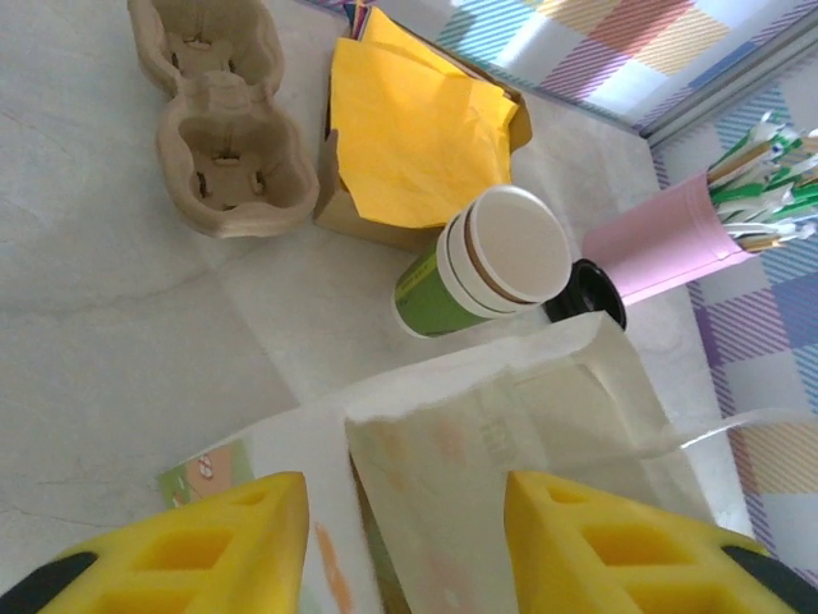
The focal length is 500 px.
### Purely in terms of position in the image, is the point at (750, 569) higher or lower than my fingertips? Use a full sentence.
In the image, the point at (750, 569) appears lower than the fingertips.

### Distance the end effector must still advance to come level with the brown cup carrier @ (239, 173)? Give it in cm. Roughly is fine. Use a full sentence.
Along the tool axis, the brown cup carrier @ (239, 173) sits beyond the tool tip by 33 centimetres.

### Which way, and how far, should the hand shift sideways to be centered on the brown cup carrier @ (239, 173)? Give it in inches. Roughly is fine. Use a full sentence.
With respect to the gripper tips, the lateral displacement of the brown cup carrier @ (239, 173) is 5 inches left.

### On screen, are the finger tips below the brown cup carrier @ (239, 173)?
Yes.

